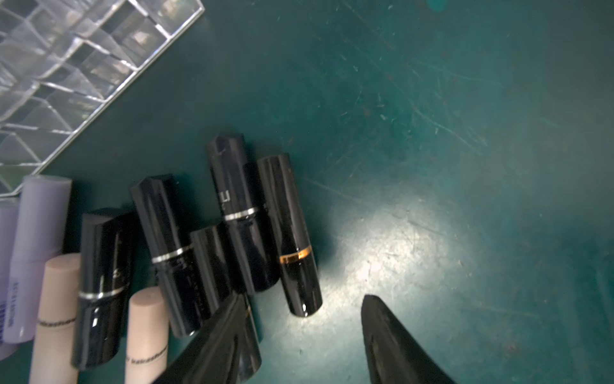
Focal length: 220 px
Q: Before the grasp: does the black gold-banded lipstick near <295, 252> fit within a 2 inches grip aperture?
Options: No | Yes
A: Yes
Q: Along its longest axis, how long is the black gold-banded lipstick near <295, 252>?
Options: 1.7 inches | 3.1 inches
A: 3.1 inches
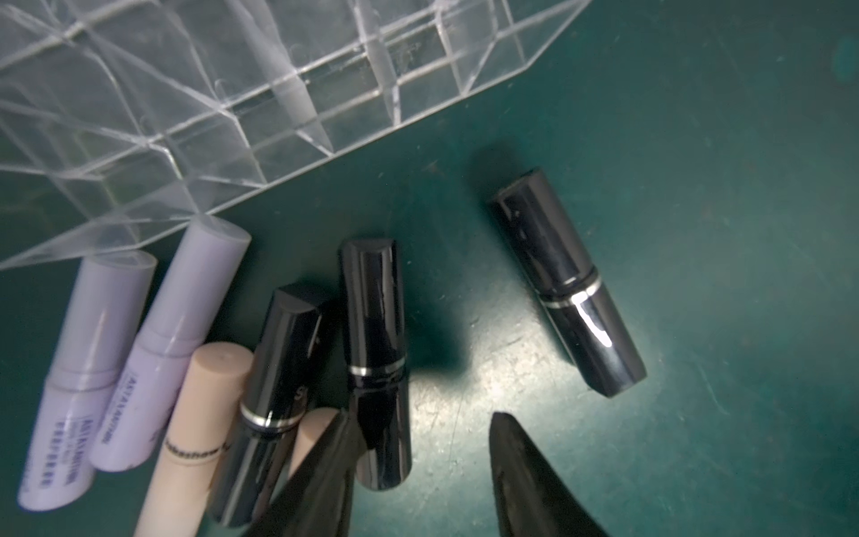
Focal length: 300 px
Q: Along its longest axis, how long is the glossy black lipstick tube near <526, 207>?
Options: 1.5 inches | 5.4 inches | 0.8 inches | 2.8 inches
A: 2.8 inches
